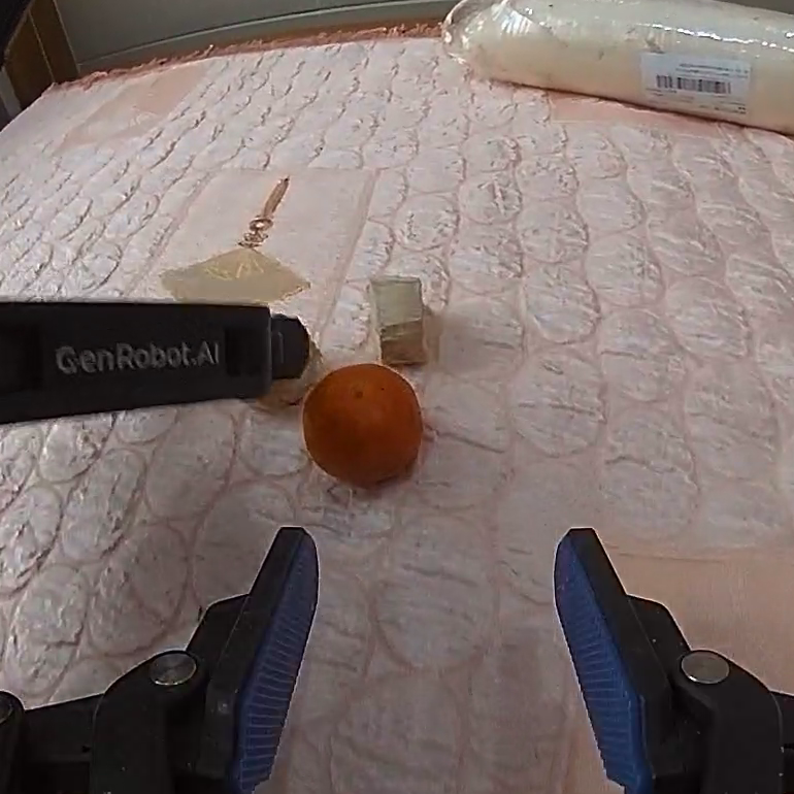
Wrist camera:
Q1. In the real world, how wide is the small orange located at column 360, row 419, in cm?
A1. 3.3 cm.

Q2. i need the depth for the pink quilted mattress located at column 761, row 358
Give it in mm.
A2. 197 mm.

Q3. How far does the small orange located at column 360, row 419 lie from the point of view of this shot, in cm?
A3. 17.0 cm.

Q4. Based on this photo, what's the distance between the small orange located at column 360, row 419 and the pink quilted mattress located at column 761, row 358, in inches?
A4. 5.4 in.

